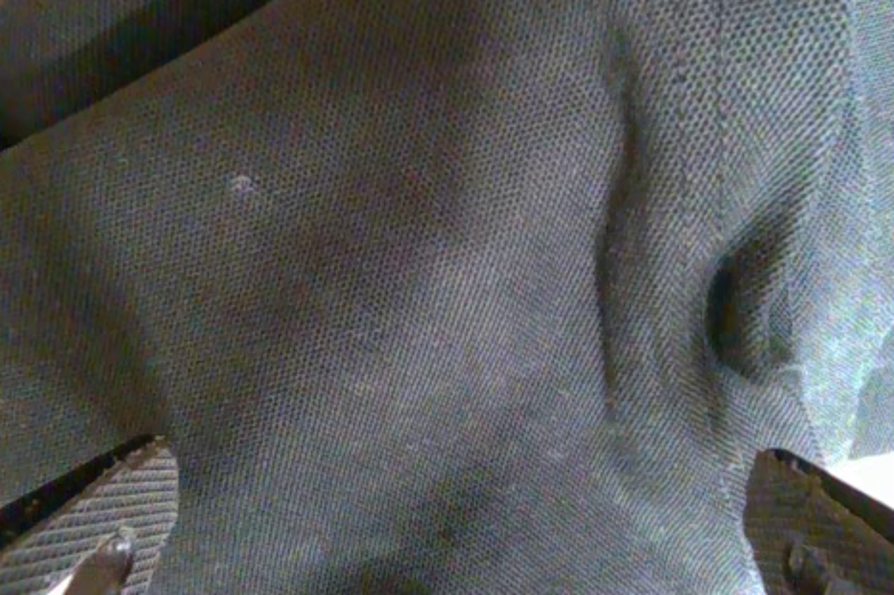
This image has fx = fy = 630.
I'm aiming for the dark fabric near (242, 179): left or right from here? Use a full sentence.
Horizontally, the dark fabric near (242, 179) is offset from the gripper to the left.

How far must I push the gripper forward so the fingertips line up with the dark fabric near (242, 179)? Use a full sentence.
Counting only the direction the gripper points, the dark fabric near (242, 179) is ahead of the jaw tips by 2.8 cm.

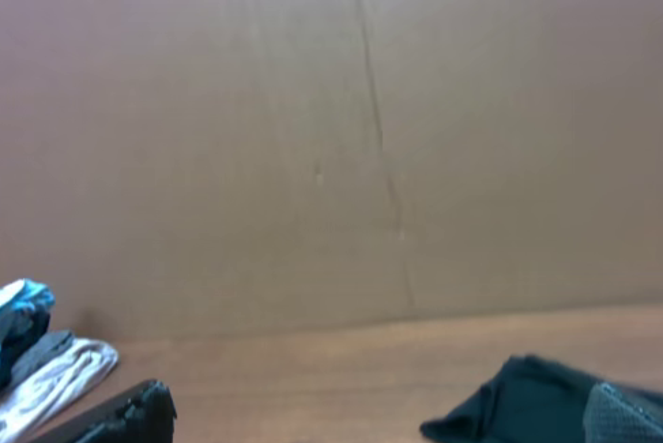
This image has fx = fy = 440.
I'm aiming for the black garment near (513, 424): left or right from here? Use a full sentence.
Horizontally, the black garment near (513, 424) is offset from the gripper to the right.

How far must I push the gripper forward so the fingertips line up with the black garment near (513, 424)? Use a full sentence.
Counting only the direction the gripper points, the black garment near (513, 424) is ahead of the jaw tips by 24.5 cm.

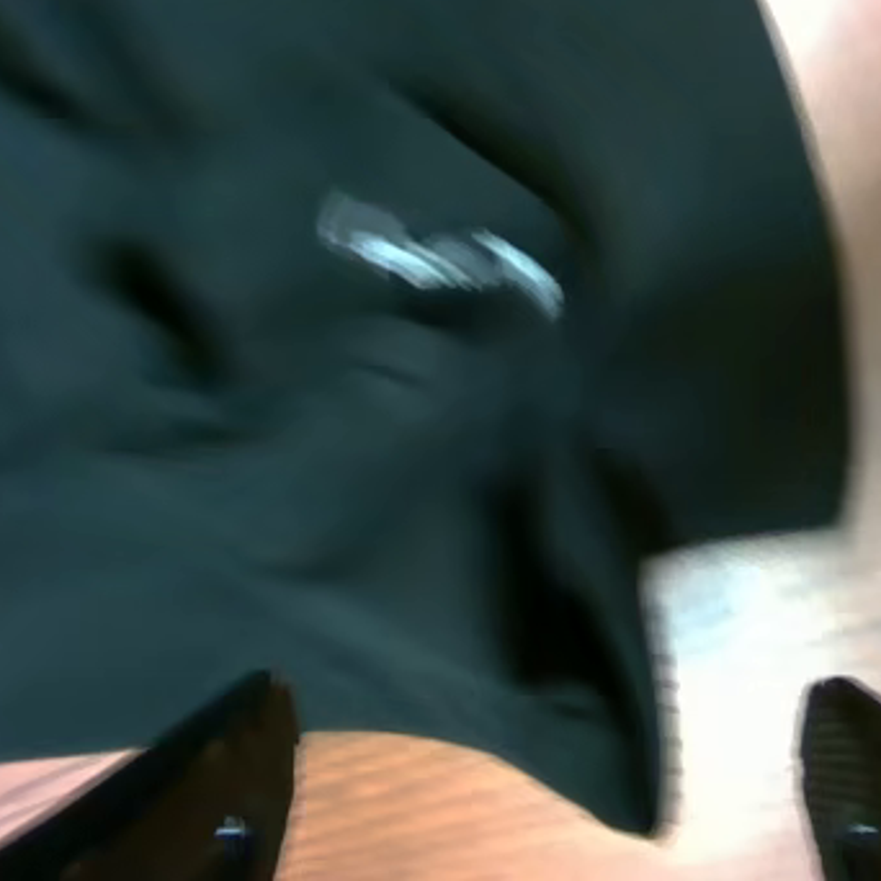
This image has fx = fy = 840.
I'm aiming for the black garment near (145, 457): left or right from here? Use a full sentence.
Horizontally, the black garment near (145, 457) is offset from the gripper to the left.

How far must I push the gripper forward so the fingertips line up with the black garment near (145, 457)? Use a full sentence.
Counting only the direction the gripper points, the black garment near (145, 457) is ahead of the jaw tips by 14.3 cm.

